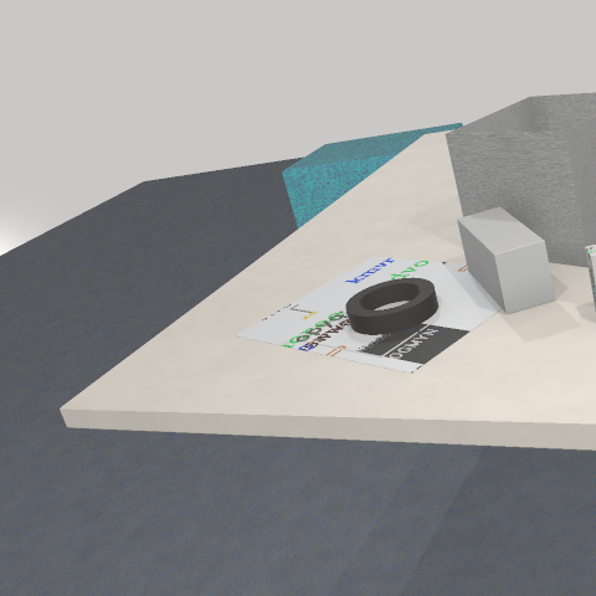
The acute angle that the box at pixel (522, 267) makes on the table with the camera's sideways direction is 85°.
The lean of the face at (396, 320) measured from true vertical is 0°.
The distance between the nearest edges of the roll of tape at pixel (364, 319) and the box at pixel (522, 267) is 2 inches.
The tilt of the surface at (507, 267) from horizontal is 90°.
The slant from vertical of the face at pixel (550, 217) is 0°.
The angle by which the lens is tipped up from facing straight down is 71°.
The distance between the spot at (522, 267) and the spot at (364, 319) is 7 inches.
